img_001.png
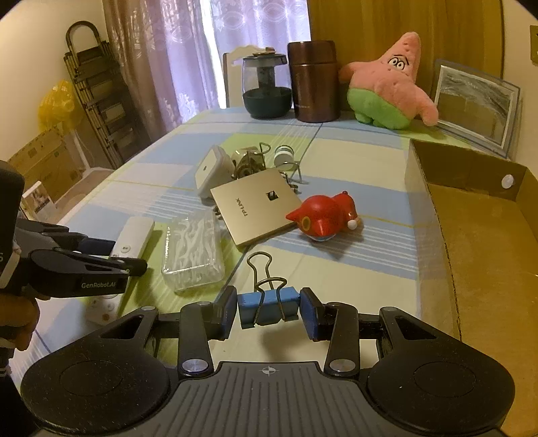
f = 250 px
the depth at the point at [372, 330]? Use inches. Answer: I'd say 3.4 inches.
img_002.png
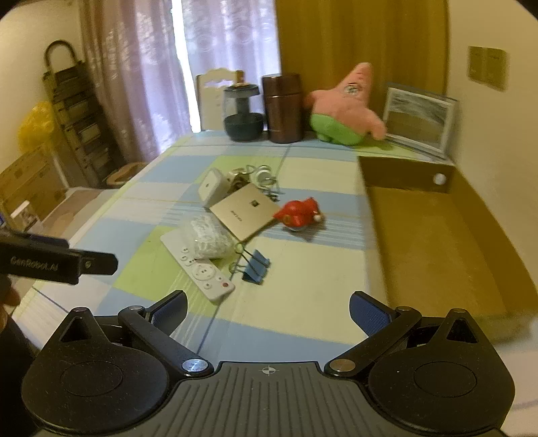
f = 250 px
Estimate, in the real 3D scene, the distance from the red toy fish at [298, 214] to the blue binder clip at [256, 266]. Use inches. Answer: Close to 3.8 inches.
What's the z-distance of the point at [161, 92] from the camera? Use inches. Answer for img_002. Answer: About 59.9 inches.
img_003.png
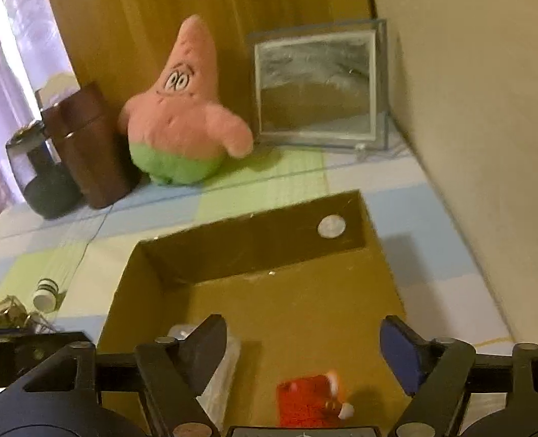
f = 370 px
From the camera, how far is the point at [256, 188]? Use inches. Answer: Depth: 19.7 inches.
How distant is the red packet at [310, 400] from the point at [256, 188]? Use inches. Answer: Close to 13.0 inches.
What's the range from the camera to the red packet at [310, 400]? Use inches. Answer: Roughly 8.1 inches.
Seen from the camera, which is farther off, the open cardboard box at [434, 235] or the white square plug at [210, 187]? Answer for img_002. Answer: The white square plug lies farther out.
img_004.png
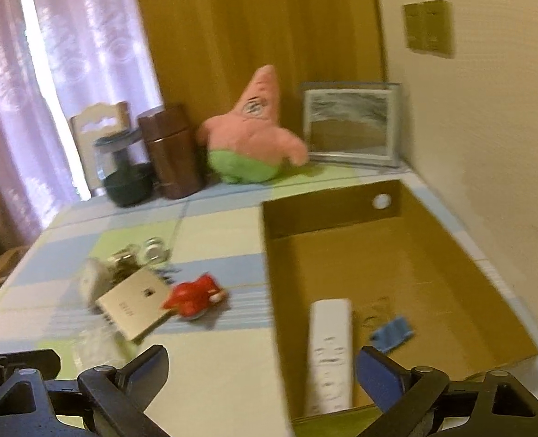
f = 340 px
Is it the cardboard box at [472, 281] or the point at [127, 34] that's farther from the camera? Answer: The more distant is the point at [127, 34].
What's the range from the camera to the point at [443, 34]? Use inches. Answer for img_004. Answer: Estimated at 16.1 inches.
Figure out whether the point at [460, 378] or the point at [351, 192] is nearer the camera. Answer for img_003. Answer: It looks like the point at [460, 378] is nearer.
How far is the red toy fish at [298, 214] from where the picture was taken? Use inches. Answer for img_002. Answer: 13.9 inches or so.
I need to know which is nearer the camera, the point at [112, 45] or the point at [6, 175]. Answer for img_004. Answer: Going with the point at [112, 45].
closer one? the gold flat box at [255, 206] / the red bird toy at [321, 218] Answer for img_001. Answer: Should be the red bird toy.
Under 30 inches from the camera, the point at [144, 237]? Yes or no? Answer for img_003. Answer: yes
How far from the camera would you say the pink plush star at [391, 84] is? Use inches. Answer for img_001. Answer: 15.0 inches from the camera.
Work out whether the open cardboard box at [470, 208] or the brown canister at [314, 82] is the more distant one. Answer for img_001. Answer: The more distant is the brown canister.
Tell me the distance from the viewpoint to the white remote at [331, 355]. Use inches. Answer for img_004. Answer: The white remote at [331, 355] sits about 11.8 inches away.
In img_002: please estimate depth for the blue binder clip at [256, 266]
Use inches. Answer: Looks like 12.7 inches.
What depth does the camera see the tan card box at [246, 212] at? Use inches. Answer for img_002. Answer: 15.7 inches or so.
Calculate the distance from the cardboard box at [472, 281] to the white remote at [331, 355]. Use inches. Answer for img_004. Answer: That's roughly 6.6 inches.
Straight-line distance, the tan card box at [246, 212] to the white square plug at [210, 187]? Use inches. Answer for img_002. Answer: Somewhere around 3.5 inches.
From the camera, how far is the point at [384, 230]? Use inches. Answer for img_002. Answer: 14.0 inches or so.
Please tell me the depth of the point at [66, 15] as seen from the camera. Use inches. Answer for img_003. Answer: Approximately 20.0 inches.
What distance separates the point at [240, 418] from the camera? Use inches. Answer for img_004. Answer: About 10.8 inches.
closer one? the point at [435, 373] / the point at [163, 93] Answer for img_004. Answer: the point at [435, 373]
